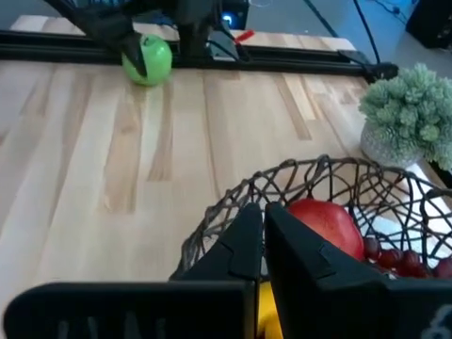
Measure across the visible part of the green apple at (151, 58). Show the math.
Actual size ≈ 8.5 cm
Edges: (130, 79), (168, 44)
Size in the image = √((168 - 130)² + (79 - 44)²) = 52 px
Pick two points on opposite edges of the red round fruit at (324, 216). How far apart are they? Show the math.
Actual size ≈ 6.3 cm
Edges: (302, 200), (363, 244)
Size in the image = √((363 - 302)² + (244 - 200)²) = 75 px
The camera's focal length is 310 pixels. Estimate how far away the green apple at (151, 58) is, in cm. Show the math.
Depth = focal length × actual size / size in the image = 310 × 8.5 / 52 = 50.7 cm
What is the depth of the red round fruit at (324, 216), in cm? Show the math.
Depth = focal length × actual size / size in the image = 310 × 6.3 / 75 = 26.0 cm
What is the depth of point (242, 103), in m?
0.54
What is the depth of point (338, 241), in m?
0.25
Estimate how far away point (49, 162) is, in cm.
38.9
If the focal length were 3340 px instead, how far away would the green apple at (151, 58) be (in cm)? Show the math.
Depth = focal length × actual size / size in the image = 3340 × 8.5 / 52 = 546.0 cm
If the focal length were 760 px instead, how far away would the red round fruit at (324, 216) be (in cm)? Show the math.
Depth = focal length × actual size / size in the image = 760 × 6.3 / 75 = 63.8 cm
